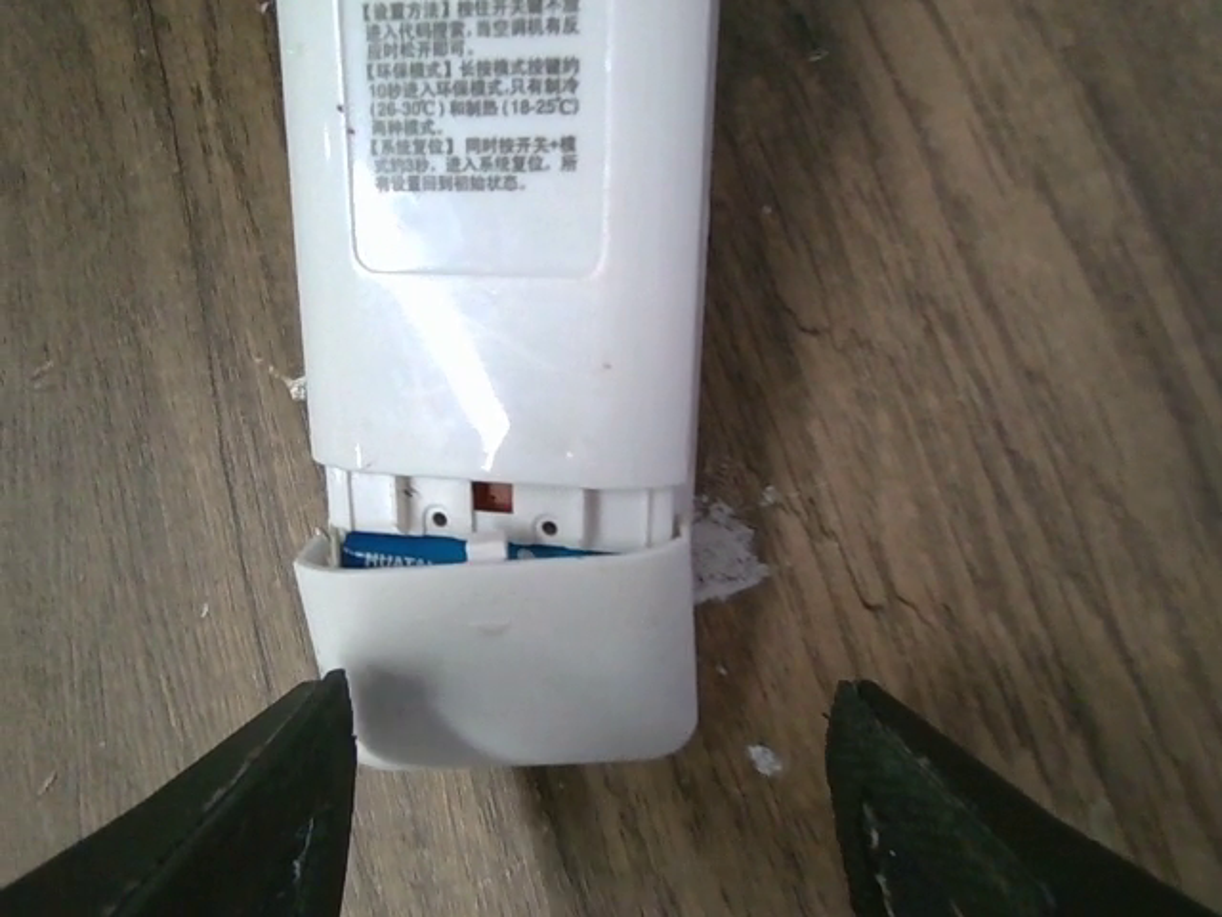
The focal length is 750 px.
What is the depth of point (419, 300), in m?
0.092
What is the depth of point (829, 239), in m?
0.123
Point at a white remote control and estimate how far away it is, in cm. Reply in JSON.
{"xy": [506, 211], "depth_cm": 8.8}
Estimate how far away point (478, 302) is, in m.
0.091
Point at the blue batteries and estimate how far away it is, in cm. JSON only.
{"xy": [411, 554], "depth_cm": 10.1}
